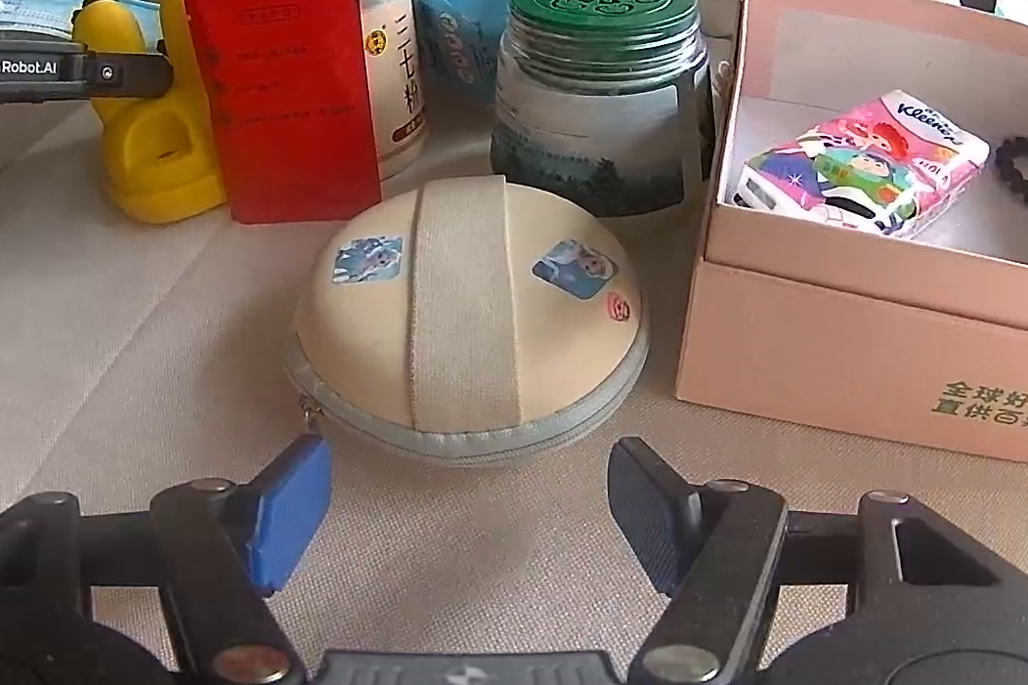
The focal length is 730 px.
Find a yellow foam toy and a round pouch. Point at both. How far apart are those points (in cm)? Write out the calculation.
Yellow foam toy: pixel (155, 147), depth ~ 28.5 cm
Round pouch: pixel (470, 319), depth ~ 18.1 cm
Gap in the image plane ~ 14.6 cm
Depth gap = 28.5 - 18.1 = 10.4 cm
Distance = sqrt(gap in the image plane**2 + depth gap**2) = sqrt(14.6**2 + 10.4**2) = 17.9 cm
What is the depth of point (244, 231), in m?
0.285
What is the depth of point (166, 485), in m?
0.195
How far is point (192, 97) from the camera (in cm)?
28.5
